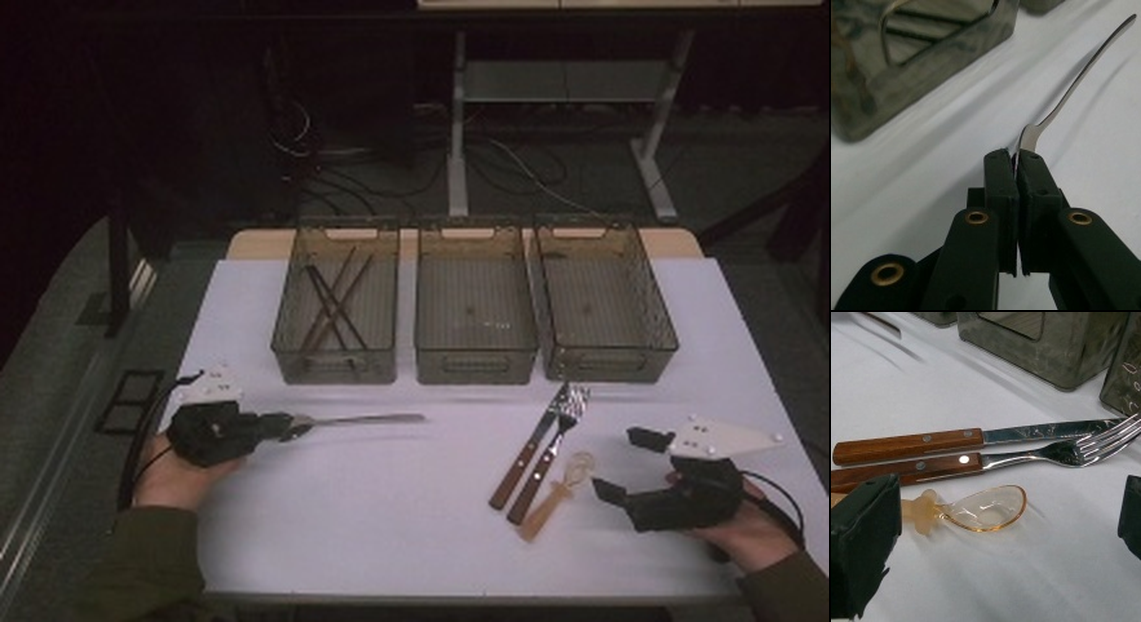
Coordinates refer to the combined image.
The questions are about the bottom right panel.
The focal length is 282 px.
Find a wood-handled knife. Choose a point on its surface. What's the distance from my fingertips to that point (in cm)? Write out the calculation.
Where the fingertips would meet: at (1004, 483), depth ≈ 11.2 cm
Wood-handled knife: at (907, 446), depth ≈ 18.0 cm
Forward = object depth − fingertip depth = 18.0 − 11.2 = 6.8 cm
Right of the fingertips ≈ -5.6 cm
Down from the fingertips ≈ -1.9 cm
Distance = √(forward² + right² + down²) = √(6.8² + (-5.6)² + (-1.9)²) = 9.0 cm
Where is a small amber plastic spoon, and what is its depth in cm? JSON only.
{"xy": [986, 508], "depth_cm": 15.7}
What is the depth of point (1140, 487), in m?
0.09
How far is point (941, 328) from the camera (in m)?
0.32
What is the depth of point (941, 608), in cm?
12.4
